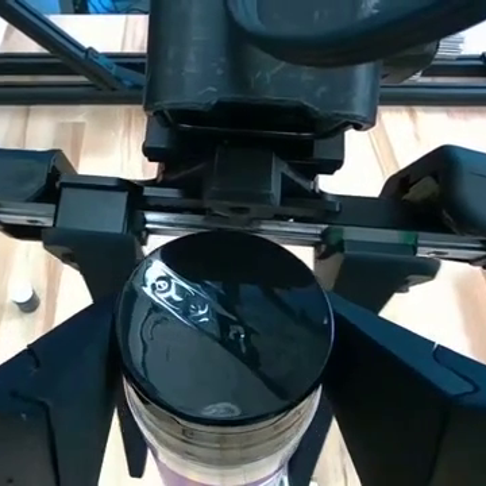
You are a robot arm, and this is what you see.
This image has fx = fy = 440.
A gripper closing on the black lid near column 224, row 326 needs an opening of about 4.2 cm.
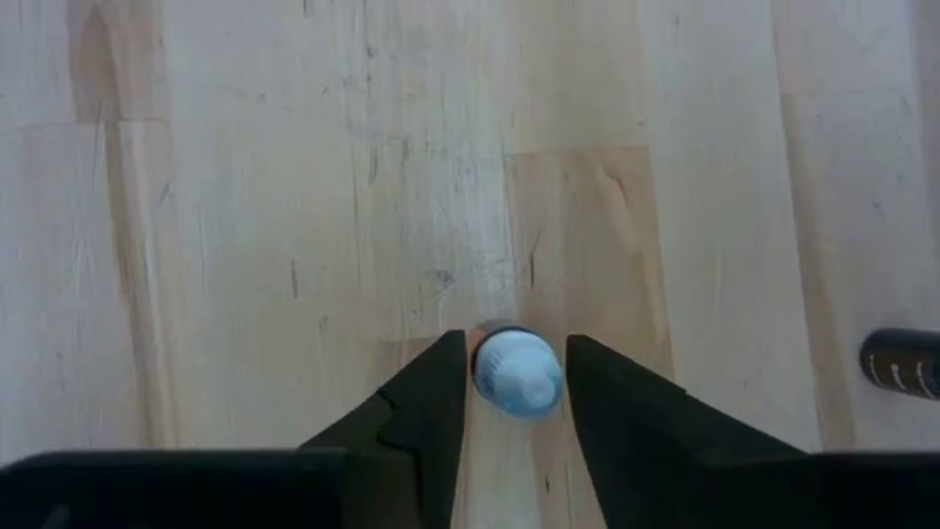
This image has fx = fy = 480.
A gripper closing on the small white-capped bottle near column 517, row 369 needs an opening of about 1.9 cm.
